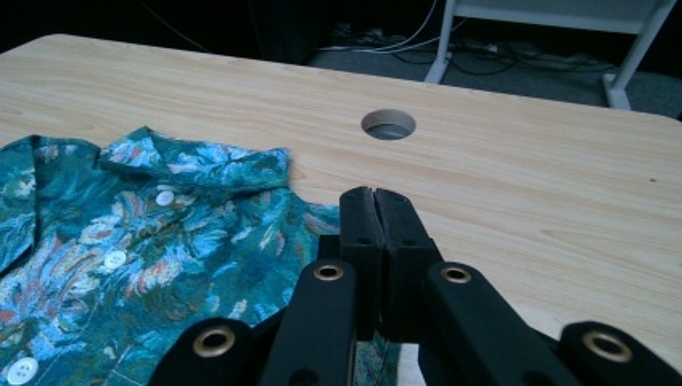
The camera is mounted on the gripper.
Answer this for the image: the spot at pixel (650, 126) closer to the camera than the spot at pixel (531, 84)? (yes/no) yes
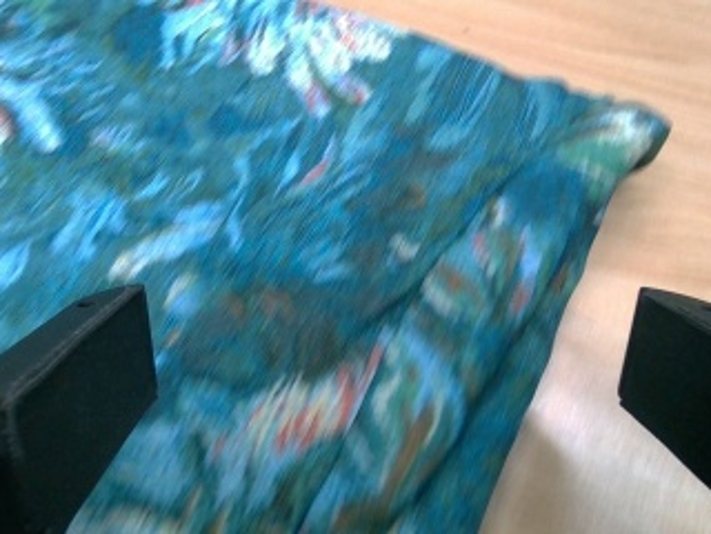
Answer this for the image: the spot at pixel (587, 457) closer to the camera than the spot at pixel (518, 125)? (yes/no) yes
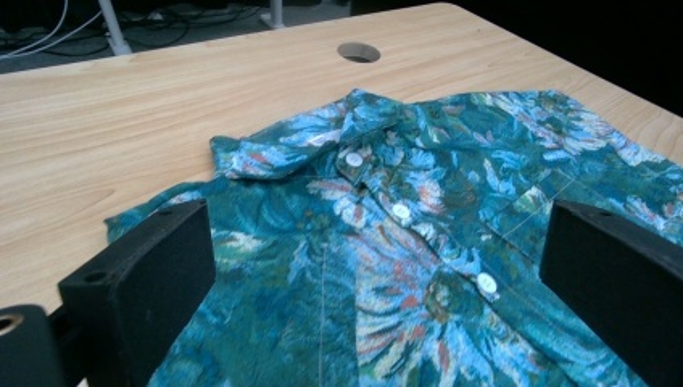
Answer this for the image: the spot at pixel (376, 237) closer to the camera than the spot at pixel (360, 84)? (yes/no) yes
